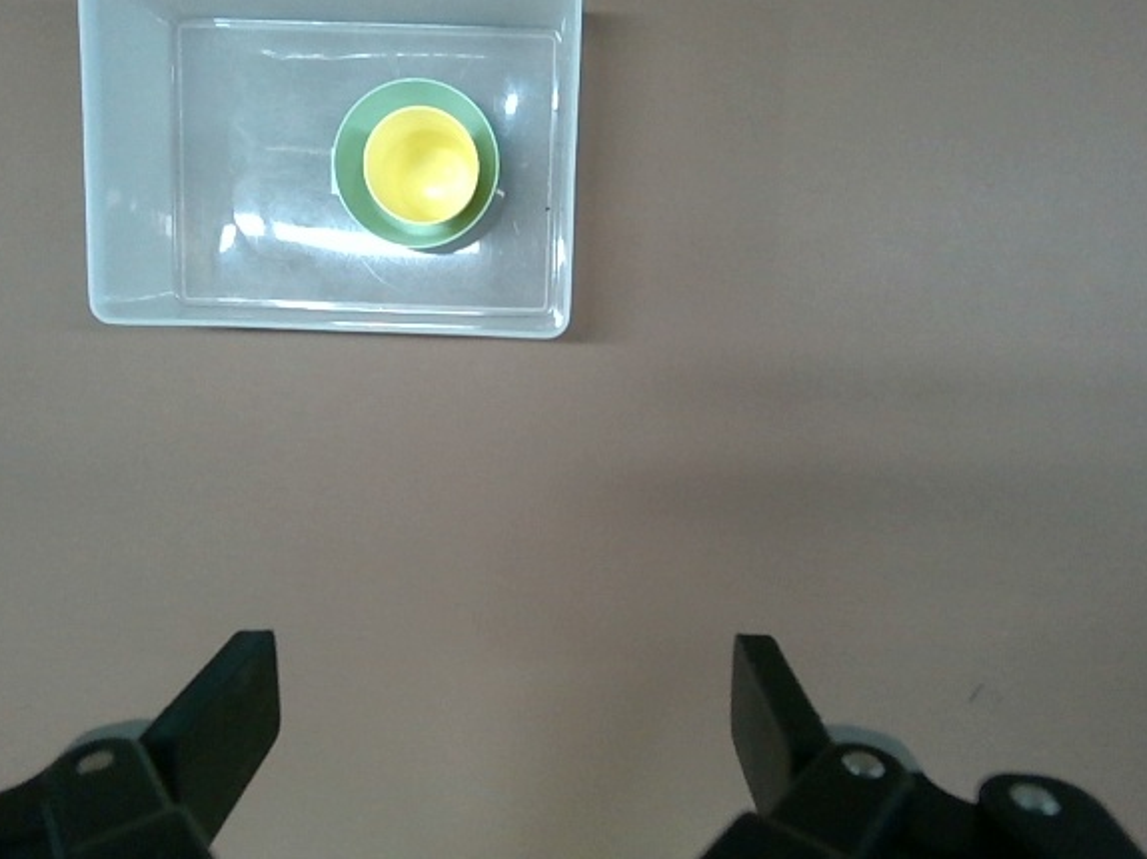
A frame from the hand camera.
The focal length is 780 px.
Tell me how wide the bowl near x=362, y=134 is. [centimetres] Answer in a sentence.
The bowl near x=362, y=134 is approximately 12 centimetres in width.
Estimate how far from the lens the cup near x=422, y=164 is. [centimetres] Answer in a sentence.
The cup near x=422, y=164 sits 57 centimetres from the camera.
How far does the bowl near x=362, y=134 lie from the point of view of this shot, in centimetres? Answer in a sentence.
The bowl near x=362, y=134 appears at a camera distance of 57 centimetres.
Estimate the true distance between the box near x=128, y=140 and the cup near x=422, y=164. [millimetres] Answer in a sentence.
The Euclidean distance from the box near x=128, y=140 to the cup near x=422, y=164 measures 206 millimetres.
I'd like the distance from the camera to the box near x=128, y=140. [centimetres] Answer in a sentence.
The range from the camera to the box near x=128, y=140 is 54 centimetres.
